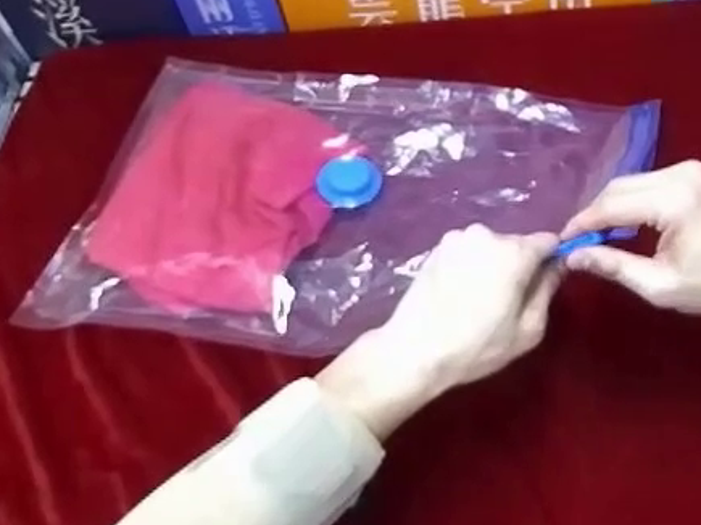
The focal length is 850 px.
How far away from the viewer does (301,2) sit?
2.961 ft

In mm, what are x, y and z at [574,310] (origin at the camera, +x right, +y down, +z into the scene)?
(176, 39, 659)

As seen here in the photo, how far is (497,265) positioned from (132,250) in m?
0.35

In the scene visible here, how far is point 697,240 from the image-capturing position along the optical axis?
18.79 inches

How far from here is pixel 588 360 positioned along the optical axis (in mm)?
629

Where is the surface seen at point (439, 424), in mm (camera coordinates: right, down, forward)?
(65, 117, 626)

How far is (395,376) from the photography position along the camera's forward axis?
1.677ft

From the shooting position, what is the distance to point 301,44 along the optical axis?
0.90 metres

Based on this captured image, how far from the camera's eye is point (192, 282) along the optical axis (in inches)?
28.30

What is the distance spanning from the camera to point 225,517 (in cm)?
46.7

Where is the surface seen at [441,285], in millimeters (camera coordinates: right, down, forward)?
(57, 14, 535)

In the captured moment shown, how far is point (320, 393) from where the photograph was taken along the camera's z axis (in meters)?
0.51

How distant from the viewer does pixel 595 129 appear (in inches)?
29.01
